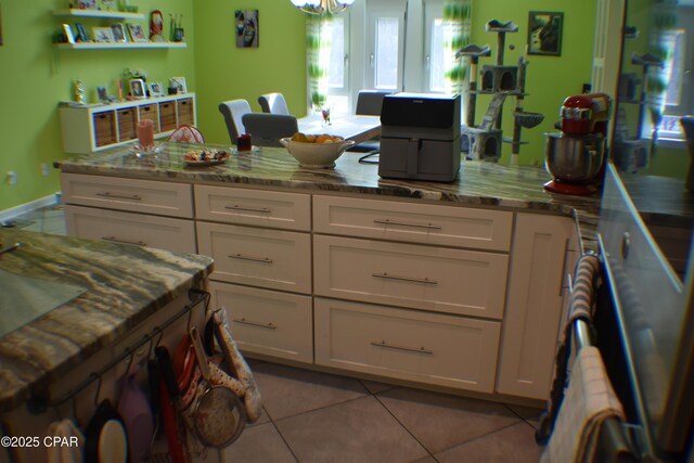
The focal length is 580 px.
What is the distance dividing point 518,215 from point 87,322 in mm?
1468

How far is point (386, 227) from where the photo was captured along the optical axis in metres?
2.21

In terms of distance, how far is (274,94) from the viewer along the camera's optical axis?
5.81 metres

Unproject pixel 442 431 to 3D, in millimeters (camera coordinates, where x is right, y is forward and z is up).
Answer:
(362, 2191, -753)

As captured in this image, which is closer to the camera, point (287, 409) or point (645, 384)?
point (645, 384)

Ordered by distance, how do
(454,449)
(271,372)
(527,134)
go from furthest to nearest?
(527,134), (271,372), (454,449)

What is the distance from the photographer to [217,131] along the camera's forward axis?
7430 mm

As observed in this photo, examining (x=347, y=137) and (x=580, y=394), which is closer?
(x=580, y=394)

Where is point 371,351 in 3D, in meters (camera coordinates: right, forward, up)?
(0.10, 2.39, -0.49)

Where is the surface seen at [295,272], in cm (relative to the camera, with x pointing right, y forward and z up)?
(-21, 238, -17)

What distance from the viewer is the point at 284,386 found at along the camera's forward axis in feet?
8.04

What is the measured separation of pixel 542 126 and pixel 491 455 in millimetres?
4987

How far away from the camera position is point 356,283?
91.0 inches

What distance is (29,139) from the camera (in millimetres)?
5074

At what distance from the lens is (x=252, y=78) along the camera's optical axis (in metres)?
7.17

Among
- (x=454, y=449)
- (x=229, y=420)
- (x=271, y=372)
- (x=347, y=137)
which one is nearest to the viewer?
(x=229, y=420)

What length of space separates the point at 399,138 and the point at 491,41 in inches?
181

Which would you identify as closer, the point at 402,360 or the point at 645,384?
the point at 645,384

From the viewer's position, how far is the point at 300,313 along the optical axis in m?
2.43

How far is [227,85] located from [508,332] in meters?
5.93

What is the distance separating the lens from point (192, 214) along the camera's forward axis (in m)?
2.46

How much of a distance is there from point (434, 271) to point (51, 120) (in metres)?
4.45

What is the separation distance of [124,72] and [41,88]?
1097 millimetres
